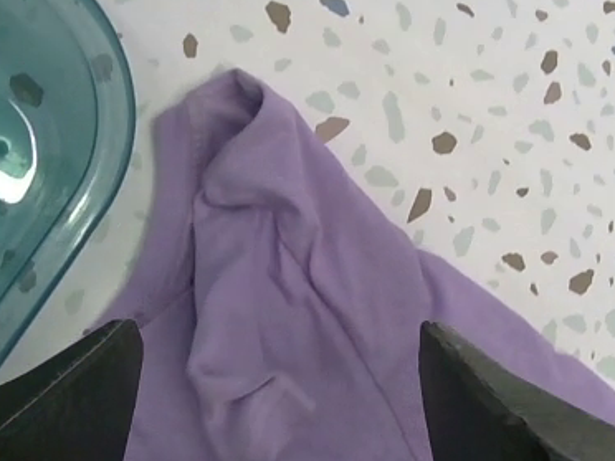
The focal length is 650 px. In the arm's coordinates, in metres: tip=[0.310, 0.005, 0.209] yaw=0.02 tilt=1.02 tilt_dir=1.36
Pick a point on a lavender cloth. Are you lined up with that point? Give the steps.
Lavender cloth: pixel (278, 298)
Going straight down, the gripper lands at: (157, 323)
Error right in the picture ≈ 0.066 m
Error up in the picture ≈ 0.014 m
Picture right, in the arm's axes = (cos(yaw), sin(yaw)) = (cos(0.02), sin(0.02)) = (1.000, 0.020)
Picture up, in the arm's axes = (-sin(yaw), cos(yaw)) = (-0.020, 1.000)
Move = error right × picture right + error up × picture up = 0.066 × (1.000, 0.020) + 0.014 × (-0.020, 1.000) = (0.066, 0.015) m
New position = tip + move = (0.310, 0.005) + (0.066, 0.015) = (0.376, 0.020) m
Distance to move = √(0.066² + 0.015²) = 0.068 m
Lined up (within 0.02 m)? 0.068 ≥ 0.02, so no
